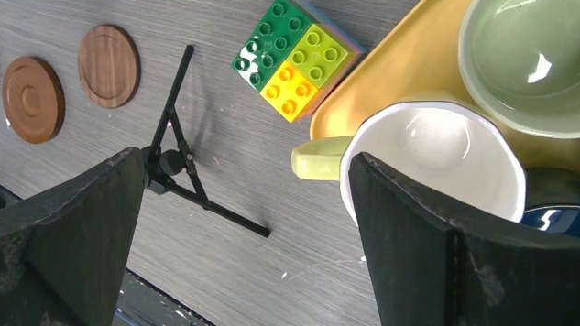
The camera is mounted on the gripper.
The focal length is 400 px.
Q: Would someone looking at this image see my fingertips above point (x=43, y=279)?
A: yes
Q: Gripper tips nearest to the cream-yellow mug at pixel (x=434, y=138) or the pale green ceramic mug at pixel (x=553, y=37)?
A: cream-yellow mug
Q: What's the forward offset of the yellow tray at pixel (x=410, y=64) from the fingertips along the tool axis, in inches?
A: 5.1
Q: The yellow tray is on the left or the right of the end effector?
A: right
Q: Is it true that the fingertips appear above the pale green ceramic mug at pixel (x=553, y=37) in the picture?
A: no
